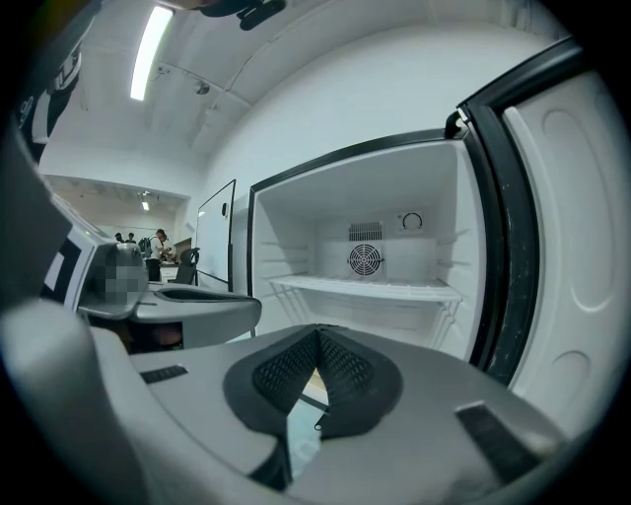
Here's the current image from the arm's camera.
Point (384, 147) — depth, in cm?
16.5 centimeters

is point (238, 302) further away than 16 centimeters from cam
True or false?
false

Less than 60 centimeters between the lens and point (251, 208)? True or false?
true

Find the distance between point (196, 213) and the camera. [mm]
2194 millimeters

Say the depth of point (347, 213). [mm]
404 millimeters

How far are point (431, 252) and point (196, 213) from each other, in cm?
313.1 centimeters

